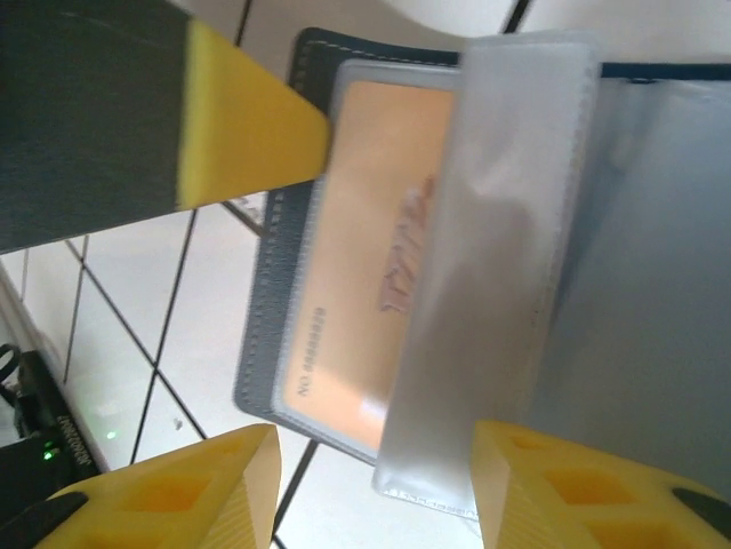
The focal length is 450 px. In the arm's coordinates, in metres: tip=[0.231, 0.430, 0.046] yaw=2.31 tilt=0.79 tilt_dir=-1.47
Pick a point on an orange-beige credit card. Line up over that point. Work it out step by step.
Orange-beige credit card: at (369, 214)
Spot straight below the gripper: (393, 437)
Error right in the picture ≈ -0.012 m
Error up in the picture ≈ 0.050 m
Picture right, in the arm's axes = (cos(yaw), sin(yaw)) = (cos(2.31), sin(2.31)) = (-0.674, 0.739)
Picture up, in the arm's axes = (-sin(yaw), cos(yaw)) = (-0.739, -0.674)
Move = error right · picture right + error up · picture up = -0.012 · (-0.674, 0.739) + 0.050 · (-0.739, -0.674) = (-0.029, -0.043) m
Target = tip + move = (0.231, 0.430) + (-0.029, -0.043) = (0.202, 0.387) m
Distance to move = √((-0.029)² + (-0.043)²) = 0.052 m
Lined up already (within 0.02 m)? 0.052 ≥ 0.02, so no
